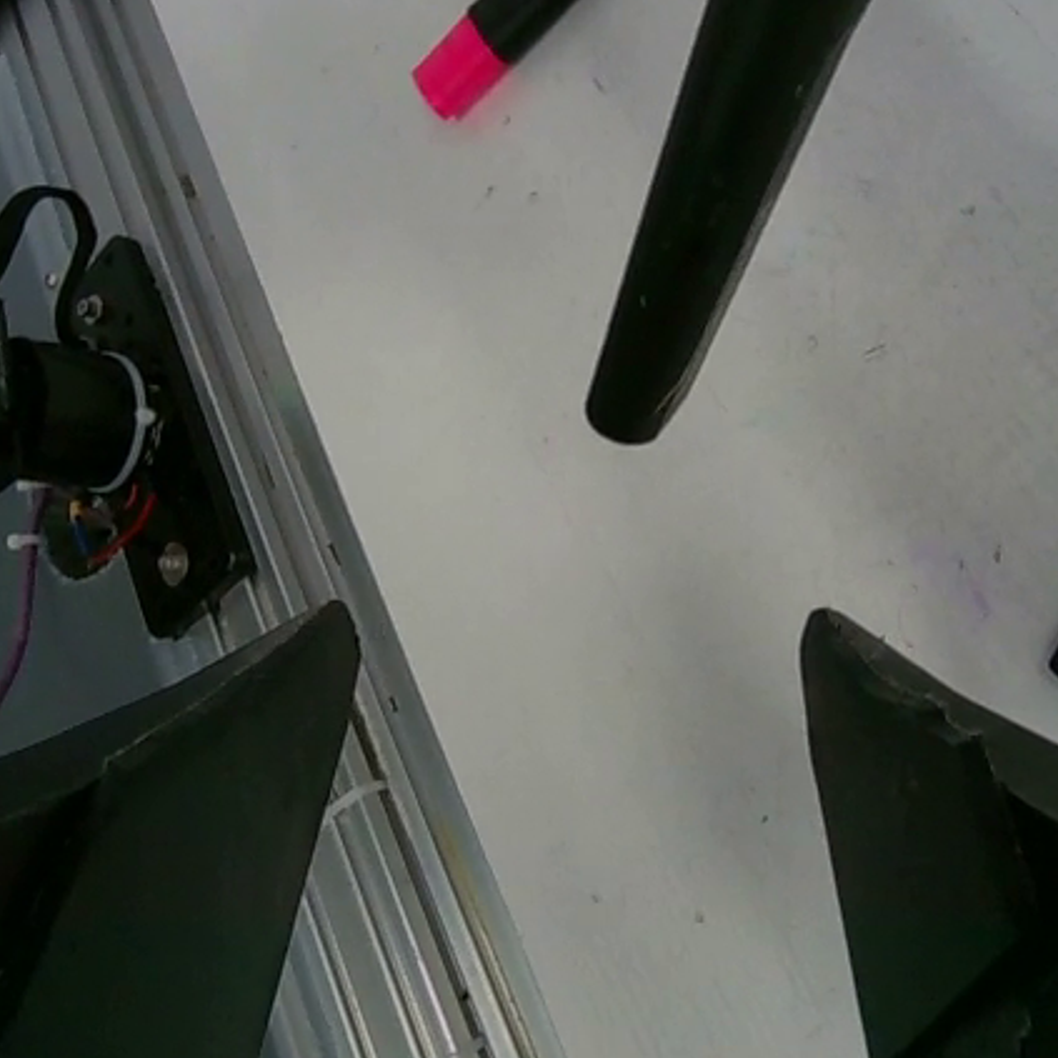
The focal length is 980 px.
**Question:** Could a parallel gripper set to 0.02 m close around the cap near (x=458, y=68)?
1. Yes 2. No
**Answer:** 2. No

